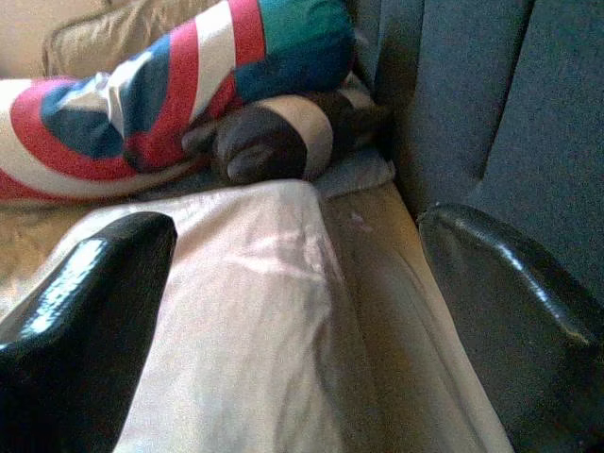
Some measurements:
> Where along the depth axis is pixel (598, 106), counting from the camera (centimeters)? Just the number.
22.8
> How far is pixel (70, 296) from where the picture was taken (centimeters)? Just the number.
6.1
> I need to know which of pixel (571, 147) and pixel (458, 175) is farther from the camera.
pixel (458, 175)
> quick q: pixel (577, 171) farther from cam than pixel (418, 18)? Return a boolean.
false
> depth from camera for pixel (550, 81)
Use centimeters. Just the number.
26.7
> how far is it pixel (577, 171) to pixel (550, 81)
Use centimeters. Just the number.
6.9
